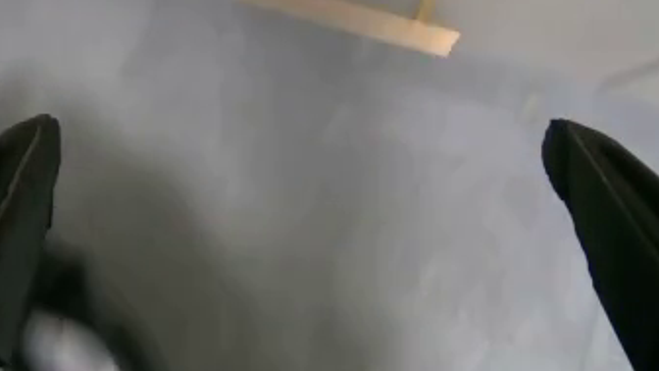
How much more distant from the viewpoint is pixel (514,209) than pixel (395,20)? Round it. Reply in plain English.
Answer:
Roughly 7 inches.
How much more distant from the viewpoint is pixel (403,152) than pixel (630,8)? Round it. Reply in plain English.
Answer:
Roughly 11 inches.
How much more distant from the viewpoint is pixel (418,275) than pixel (620,30)? Round it. Reply in plain English.
Answer:
Roughly 10 inches.
what is distance between pixel (620,30) and pixel (514,209)
Round it. Reply in plain English.
Answer:
Estimated: 11 inches.
